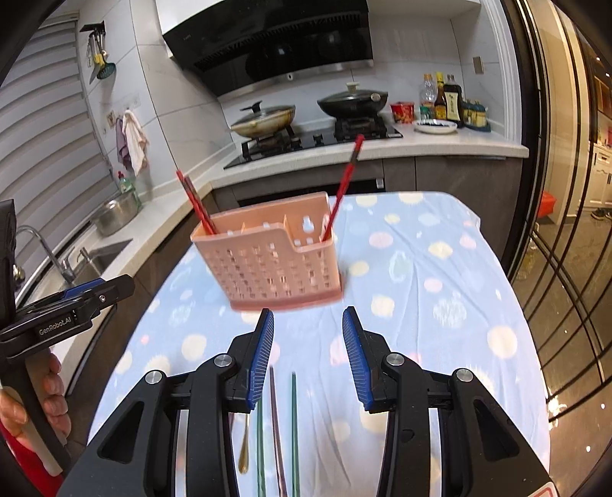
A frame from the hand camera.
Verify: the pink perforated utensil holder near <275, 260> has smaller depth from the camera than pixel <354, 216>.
yes
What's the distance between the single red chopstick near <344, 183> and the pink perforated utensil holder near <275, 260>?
12.9 cm
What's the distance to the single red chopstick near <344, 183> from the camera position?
28.4 cm
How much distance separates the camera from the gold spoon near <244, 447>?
19.8 cm
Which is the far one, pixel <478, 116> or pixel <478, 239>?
pixel <478, 116>
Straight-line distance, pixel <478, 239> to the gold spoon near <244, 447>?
49.9 cm
